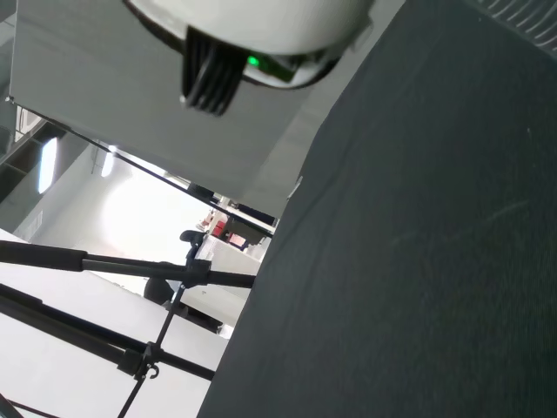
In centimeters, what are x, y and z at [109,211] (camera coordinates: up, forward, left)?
(-1.5, 656.6, 210.8)

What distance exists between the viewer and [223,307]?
315.9cm

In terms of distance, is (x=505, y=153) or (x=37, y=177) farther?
(x=37, y=177)

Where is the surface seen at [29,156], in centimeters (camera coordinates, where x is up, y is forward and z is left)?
(64.3, 641.9, 300.8)

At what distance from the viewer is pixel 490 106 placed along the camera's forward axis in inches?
10.41

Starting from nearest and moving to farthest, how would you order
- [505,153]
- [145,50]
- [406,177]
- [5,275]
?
[505,153] < [406,177] < [145,50] < [5,275]

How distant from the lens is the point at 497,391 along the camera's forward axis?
0.502 feet

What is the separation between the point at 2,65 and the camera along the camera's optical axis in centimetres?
493.3

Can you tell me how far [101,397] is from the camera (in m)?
2.124

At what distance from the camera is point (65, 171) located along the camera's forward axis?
21.538 feet

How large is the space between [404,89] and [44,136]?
6.811 meters

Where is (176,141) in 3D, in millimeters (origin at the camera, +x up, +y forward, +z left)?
(257, 1993, 391)

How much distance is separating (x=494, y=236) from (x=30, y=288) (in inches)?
103.58

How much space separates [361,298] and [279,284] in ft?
0.796

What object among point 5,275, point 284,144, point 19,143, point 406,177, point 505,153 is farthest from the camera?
point 19,143

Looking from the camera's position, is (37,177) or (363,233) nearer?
(363,233)

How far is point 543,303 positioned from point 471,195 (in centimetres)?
8.7

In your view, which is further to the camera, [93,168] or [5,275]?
[93,168]

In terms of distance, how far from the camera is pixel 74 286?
2640 mm

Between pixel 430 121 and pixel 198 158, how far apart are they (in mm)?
1805

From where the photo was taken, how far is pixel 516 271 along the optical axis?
0.174 meters

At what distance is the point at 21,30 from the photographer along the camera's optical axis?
1.641 m

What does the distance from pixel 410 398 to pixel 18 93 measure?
77.68 inches
